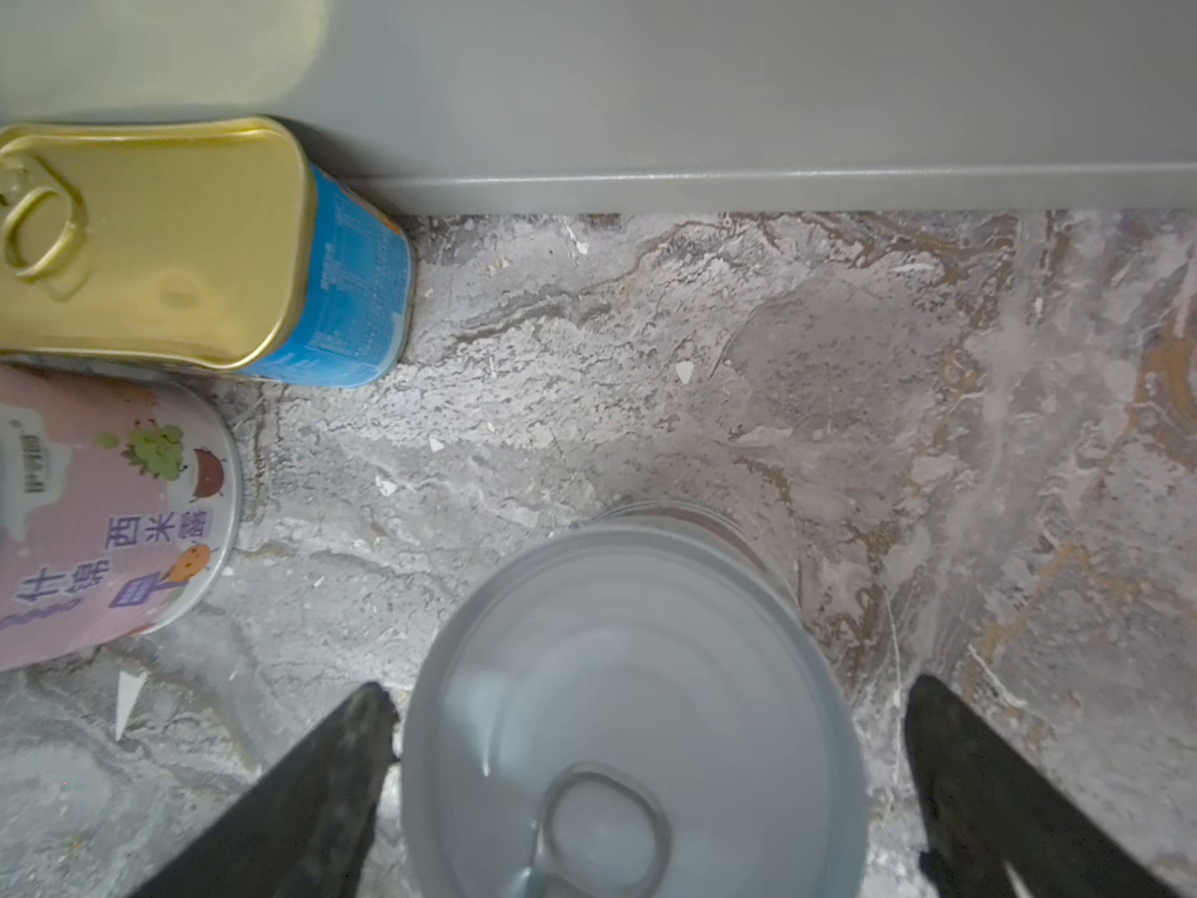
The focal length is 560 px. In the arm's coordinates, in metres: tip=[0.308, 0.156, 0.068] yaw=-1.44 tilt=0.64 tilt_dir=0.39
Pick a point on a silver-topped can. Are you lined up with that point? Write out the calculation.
Silver-topped can: at (626, 707)
Where the gripper would land if lowered straight down: (637, 711)
Gap right in the picture ≈ -0.002 m
Gap up in the picture ≈ 0.001 m
Picture right, in the arm's axes = (cos(yaw), sin(yaw)) = (cos(-1.44), sin(-1.44)) = (0.130, -0.991)
Picture up, in the arm's axes = (-sin(yaw), cos(yaw)) = (0.991, 0.130)
Move = gap right × picture right + gap up × picture up = -0.002 × (0.130, -0.991) + 0.001 × (0.991, 0.130) = (0.001, 0.002) m
Goal = tip + move = (0.308, 0.156) + (0.001, 0.002) = (0.309, 0.158) m
Distance to move = √(0.001² + 0.002²) = 0.002 m
Lined up (within 0.02 m)? 0.002 < 0.02, so yes
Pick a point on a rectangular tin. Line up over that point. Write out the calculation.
Rectangular tin: at (129, 245)
Where the gripper would land if lowered straight down: (637, 711)
Gap right in the picture ≈ -0.125 m
Gap up in the picture ≈ 0.088 m
Picture right, in the arm's axes = (cos(yaw), sin(yaw)) = (cos(-1.44), sin(-1.44)) = (0.130, -0.991)
Picture up, in the arm's axes = (-sin(yaw), cos(yaw)) = (0.991, 0.130)
Move = gap right × picture right + gap up × picture up = -0.125 × (0.130, -0.991) + 0.088 × (0.991, 0.130) = (0.071, 0.135) m
Goal = tip + move = (0.308, 0.156) + (0.071, 0.135) = (0.379, 0.291) m
Distance to move = √(0.071² + 0.135²) = 0.153 m
Lined up before the move (within 0.02 m)? 0.153 ≥ 0.02, so no
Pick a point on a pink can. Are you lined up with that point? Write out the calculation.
Pink can: at (95, 541)
Where the gripper would land if lowered straight down: (637, 711)
Gap right in the picture ≈ -0.134 m
Gap up in the picture ≈ 0.023 m
Picture right, in the arm's axes = (cos(yaw), sin(yaw)) = (cos(-1.44), sin(-1.44)) = (0.130, -0.991)
Picture up, in the arm's axes = (-sin(yaw), cos(yaw)) = (0.991, 0.130)
Move = gap right × picture right + gap up × picture up = -0.134 × (0.130, -0.991) + 0.023 × (0.991, 0.130) = (0.005, 0.136) m
Goal = tip + move = (0.308, 0.156) + (0.005, 0.136) = (0.313, 0.292) m
Distance to move = √(0.005² + 0.136²) = 0.136 m
Lined up (within 0.02 m)? 0.136 ≥ 0.02, so no
